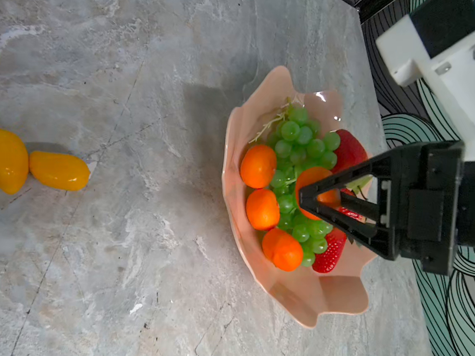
The way the tangerine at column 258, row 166 must go, vertically in the frame, to land at the fruit bowl at column 310, row 293 is down.
In order to be centred horizontally, the fruit bowl at column 310, row 293 would have to be shifted to the left.
The red strawberry at column 325, row 263 reaches the tangerine at column 258, row 166 after moving, by the camera's directions, 8 cm left, 10 cm up and 3 cm back.
